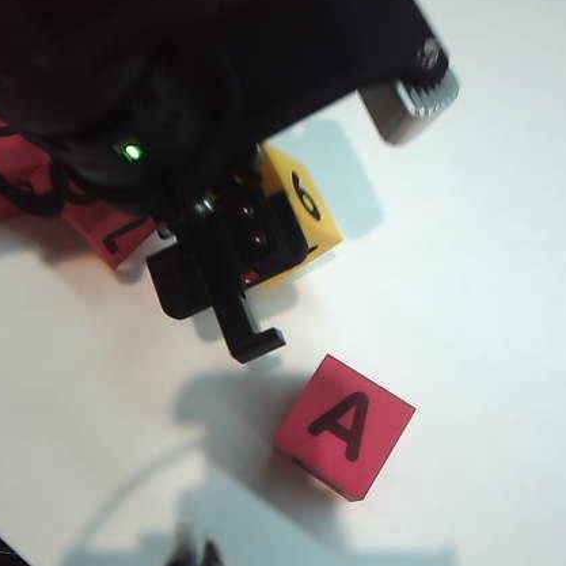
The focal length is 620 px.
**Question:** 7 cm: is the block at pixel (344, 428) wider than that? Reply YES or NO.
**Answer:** NO

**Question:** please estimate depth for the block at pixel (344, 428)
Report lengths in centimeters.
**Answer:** 29.5

